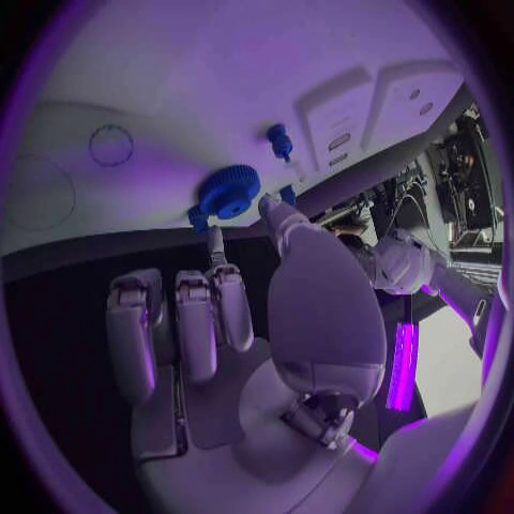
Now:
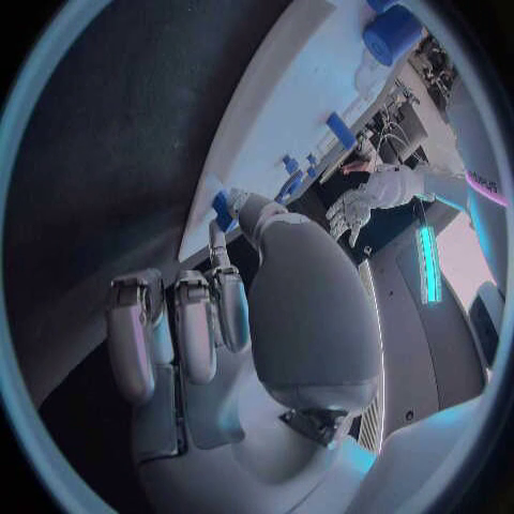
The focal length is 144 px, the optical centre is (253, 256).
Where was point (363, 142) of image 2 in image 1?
[363, 209]
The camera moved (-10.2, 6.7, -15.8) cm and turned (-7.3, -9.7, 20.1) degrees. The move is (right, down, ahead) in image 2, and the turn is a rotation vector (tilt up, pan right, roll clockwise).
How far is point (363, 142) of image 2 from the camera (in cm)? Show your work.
In image 1: (363, 209)
Lens distortion: too large to triangulate
Estimated depth: about 101.1 cm
